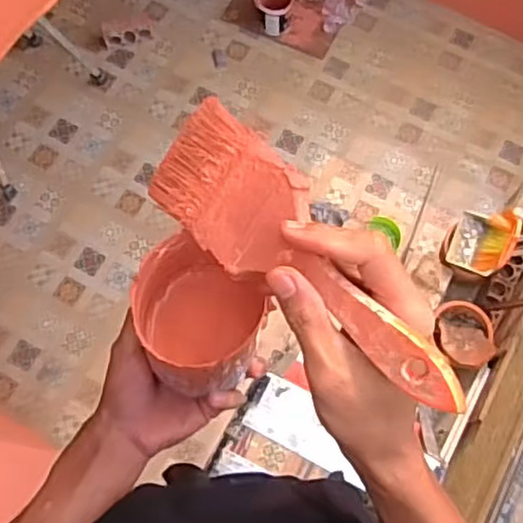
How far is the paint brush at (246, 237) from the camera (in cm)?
32.9
